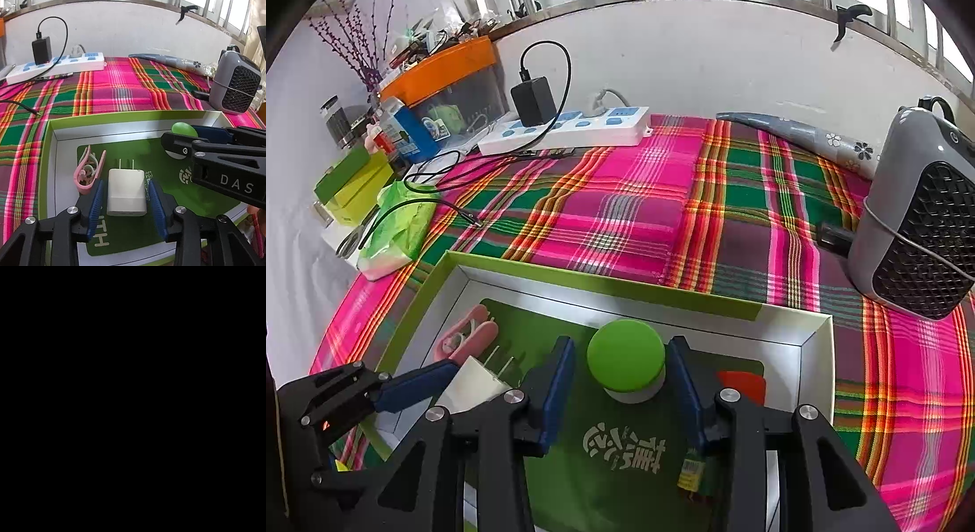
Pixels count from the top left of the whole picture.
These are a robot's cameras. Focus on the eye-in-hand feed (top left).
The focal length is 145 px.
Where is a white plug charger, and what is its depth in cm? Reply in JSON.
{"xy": [126, 192], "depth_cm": 11.5}
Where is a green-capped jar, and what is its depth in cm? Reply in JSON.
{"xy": [184, 130], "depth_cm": 15.2}
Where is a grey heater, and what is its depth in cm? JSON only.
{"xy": [235, 86], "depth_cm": 19.3}
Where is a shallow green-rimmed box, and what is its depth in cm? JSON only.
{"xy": [48, 150], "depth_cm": 12.8}
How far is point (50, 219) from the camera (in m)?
0.07
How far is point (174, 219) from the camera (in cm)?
7.3
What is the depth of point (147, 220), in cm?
11.9
